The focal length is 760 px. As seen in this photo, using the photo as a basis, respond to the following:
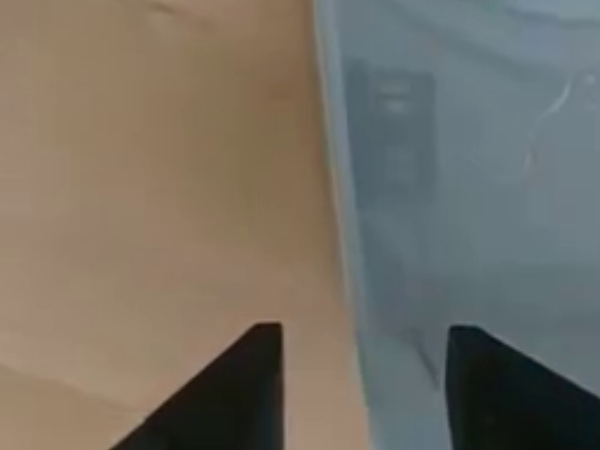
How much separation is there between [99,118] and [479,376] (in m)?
0.115

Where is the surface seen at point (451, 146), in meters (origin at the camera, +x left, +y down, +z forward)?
(-0.036, -0.019, 0.182)

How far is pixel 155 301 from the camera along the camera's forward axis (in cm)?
18.5

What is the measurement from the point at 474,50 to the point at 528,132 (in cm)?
2.4

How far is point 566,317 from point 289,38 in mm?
99

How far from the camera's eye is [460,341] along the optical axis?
101 mm

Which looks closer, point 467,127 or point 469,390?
point 469,390

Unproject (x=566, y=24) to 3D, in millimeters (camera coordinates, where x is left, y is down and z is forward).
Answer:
(-62, -47, 178)

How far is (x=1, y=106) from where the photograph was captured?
17.0 cm

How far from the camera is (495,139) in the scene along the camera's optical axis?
18.3 cm

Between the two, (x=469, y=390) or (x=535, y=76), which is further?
(x=535, y=76)

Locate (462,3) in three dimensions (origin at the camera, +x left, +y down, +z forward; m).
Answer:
(-0.037, -0.050, 0.174)

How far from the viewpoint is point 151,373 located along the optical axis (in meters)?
0.190

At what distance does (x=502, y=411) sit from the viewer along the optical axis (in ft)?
0.273

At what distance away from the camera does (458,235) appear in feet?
0.613

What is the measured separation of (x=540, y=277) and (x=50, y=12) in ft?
0.435

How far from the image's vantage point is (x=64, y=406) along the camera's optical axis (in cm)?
19.0

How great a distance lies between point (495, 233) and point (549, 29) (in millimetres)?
50

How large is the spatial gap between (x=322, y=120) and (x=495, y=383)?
10.3 cm

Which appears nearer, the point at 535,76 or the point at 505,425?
the point at 505,425

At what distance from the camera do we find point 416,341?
0.620 feet
